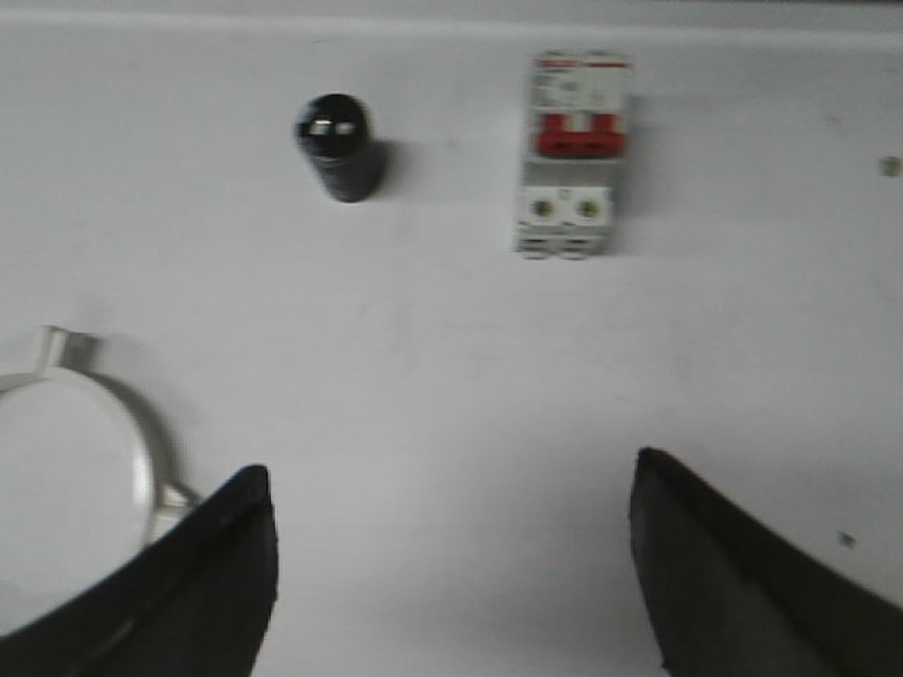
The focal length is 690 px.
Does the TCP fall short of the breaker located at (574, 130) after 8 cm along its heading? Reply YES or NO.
YES.
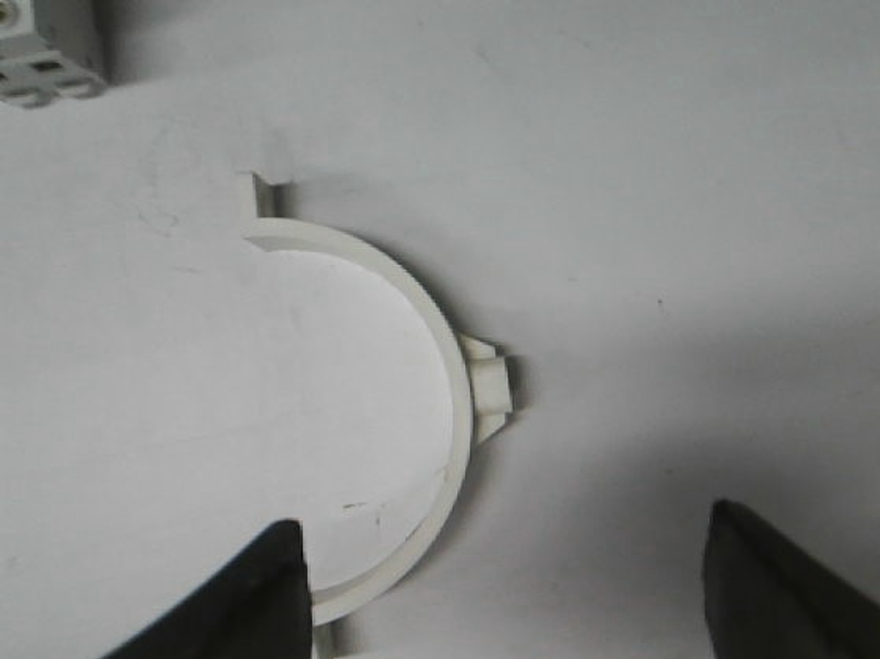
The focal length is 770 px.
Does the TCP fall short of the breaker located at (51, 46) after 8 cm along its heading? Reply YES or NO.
YES.
